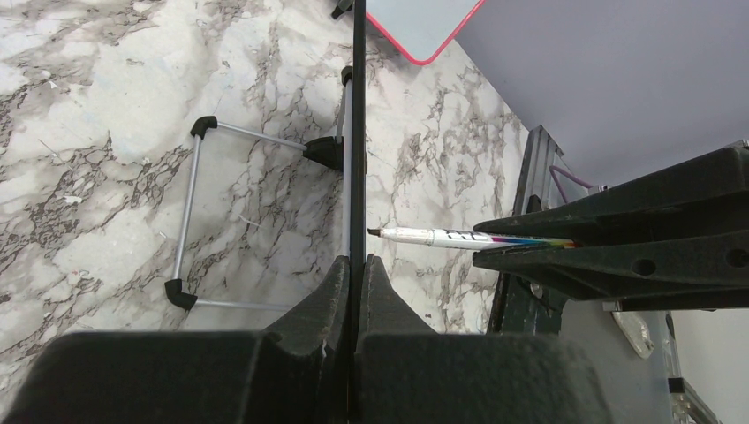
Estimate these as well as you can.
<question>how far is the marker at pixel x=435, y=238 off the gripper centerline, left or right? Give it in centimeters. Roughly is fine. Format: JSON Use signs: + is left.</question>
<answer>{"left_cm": -4}</answer>
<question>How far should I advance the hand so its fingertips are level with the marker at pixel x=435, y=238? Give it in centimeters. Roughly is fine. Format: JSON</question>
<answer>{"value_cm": 4}</answer>
